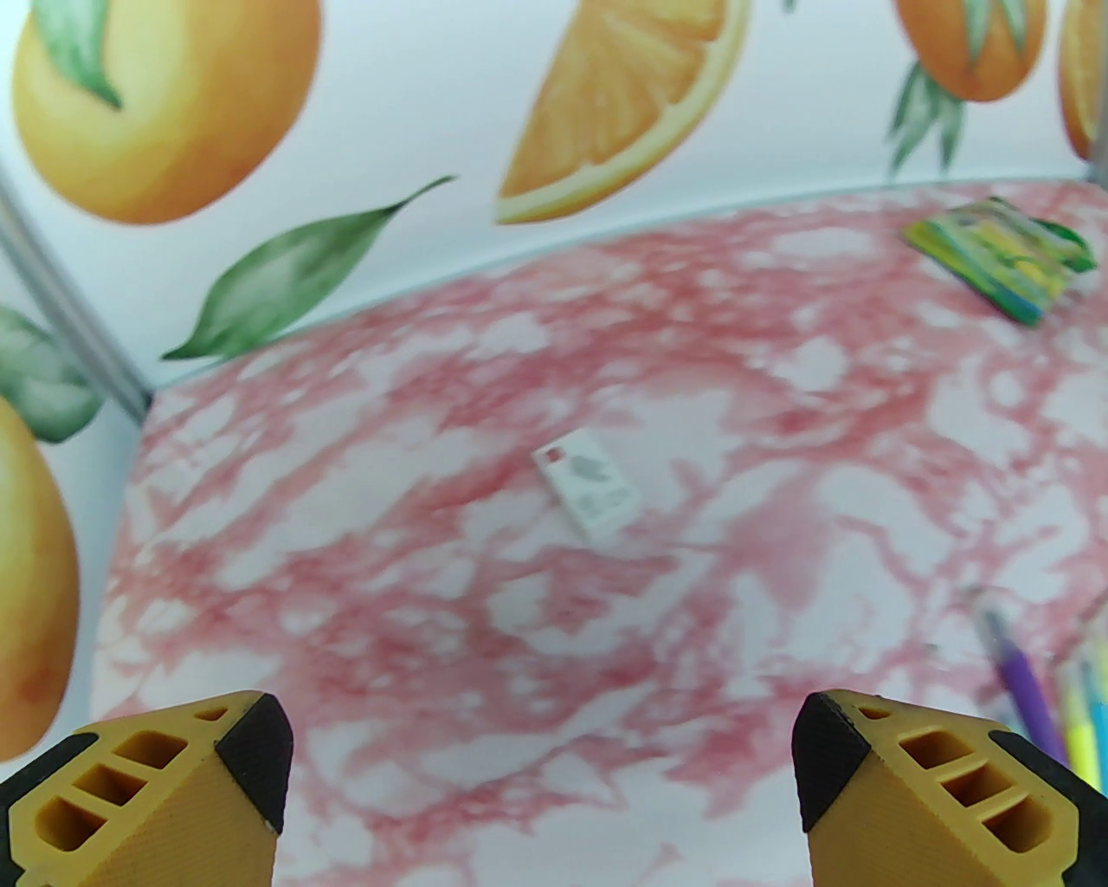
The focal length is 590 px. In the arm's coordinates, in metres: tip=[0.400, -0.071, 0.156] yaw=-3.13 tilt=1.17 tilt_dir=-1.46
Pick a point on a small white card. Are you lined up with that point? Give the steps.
Small white card: pixel (594, 491)
Where the gripper would land if it went straight down: (601, 789)
Gap right in the picture ≈ 0.010 m
Gap up in the picture ≈ 0.135 m
Picture right, in the arm's axes = (cos(yaw), sin(yaw)) = (cos(-3.13), sin(-3.13)) = (-1.000, -0.012)
Picture up, in the arm's axes = (-sin(yaw), cos(yaw)) = (0.012, -1.000)
Move = gap right × picture right + gap up × picture up = 0.010 × (-1.000, -0.012) + 0.135 × (0.012, -1.000) = (-0.008, -0.135) m
New position = tip + move = (0.400, -0.071) + (-0.008, -0.135) = (0.392, -0.206) m
Length of the move = √((-0.008)² + (-0.135)²) = 0.135 m
Lined up (within 0.02 m)? 0.135 ≥ 0.02, so no
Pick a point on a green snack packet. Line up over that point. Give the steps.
Green snack packet: pixel (998, 266)
Where the gripper would land if it went straight down: (601, 789)
Gap right in the picture ≈ 0.326 m
Gap up in the picture ≈ 0.255 m
Picture right, in the arm's axes = (cos(yaw), sin(yaw)) = (cos(-3.13), sin(-3.13)) = (-1.000, -0.012)
Picture up, in the arm's axes = (-sin(yaw), cos(yaw)) = (0.012, -1.000)
Move = gap right × picture right + gap up × picture up = 0.326 × (-1.000, -0.012) + 0.255 × (0.012, -1.000) = (-0.323, -0.259) m
New position = tip + move = (0.400, -0.071) + (-0.323, -0.259) = (0.077, -0.330) m
Length of the move = √((-0.323)² + (-0.259)²) = 0.414 m
Lined up already (within 0.02 m)? 0.414 ≥ 0.02, so no
